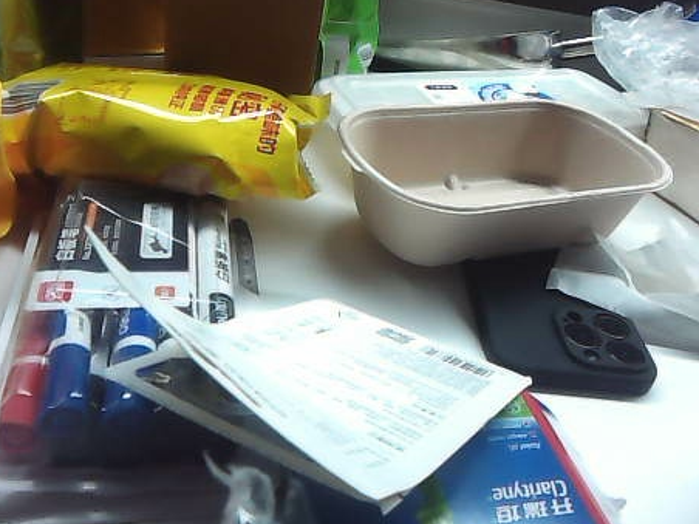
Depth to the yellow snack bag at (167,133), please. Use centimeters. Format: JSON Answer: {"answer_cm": 33.0}
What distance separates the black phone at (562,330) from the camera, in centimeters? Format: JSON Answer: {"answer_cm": 34.6}
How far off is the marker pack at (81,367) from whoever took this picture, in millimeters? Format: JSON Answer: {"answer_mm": 253}
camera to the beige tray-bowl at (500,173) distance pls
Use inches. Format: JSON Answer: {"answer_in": 18.2}
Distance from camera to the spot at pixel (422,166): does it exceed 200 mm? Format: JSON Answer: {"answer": true}
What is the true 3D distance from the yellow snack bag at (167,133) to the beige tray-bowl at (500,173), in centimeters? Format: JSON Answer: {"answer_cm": 22.9}
